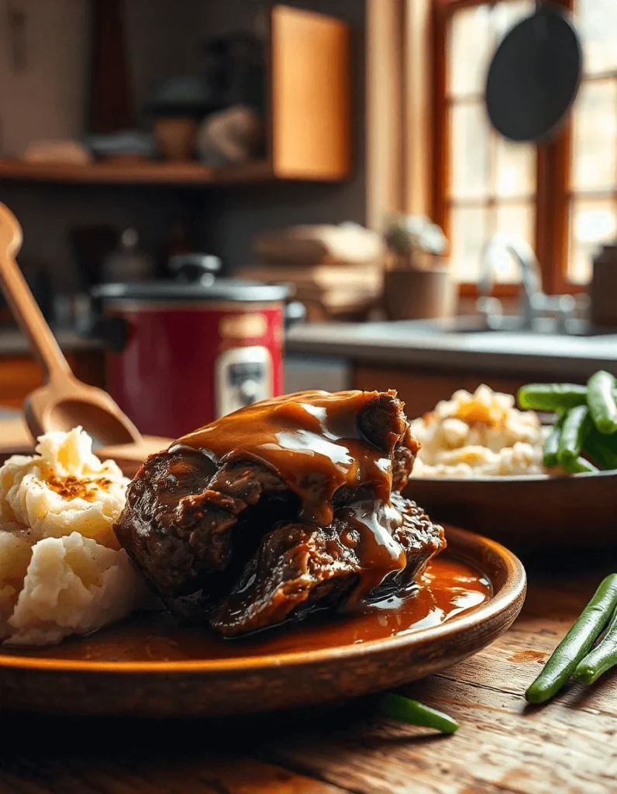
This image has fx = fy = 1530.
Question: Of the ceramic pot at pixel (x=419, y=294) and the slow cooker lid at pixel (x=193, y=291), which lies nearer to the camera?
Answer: the slow cooker lid

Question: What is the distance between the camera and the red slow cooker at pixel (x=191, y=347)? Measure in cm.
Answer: 191.3 cm

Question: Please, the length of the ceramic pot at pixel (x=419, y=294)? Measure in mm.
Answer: 141 mm

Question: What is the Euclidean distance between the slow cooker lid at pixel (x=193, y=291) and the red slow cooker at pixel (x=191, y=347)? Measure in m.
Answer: 0.069 m

